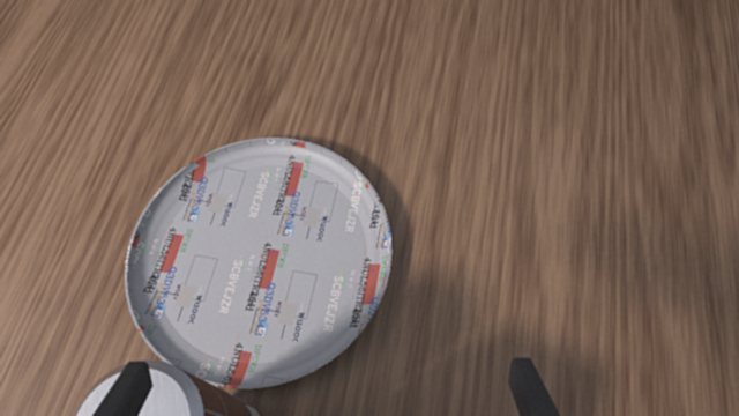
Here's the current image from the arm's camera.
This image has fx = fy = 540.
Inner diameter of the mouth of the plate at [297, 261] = 176mm
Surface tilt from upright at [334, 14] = 90 deg
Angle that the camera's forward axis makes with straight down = 27 deg
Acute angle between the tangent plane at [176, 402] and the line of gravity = 90 deg
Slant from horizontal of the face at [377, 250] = 22 deg
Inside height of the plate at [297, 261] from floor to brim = 11mm
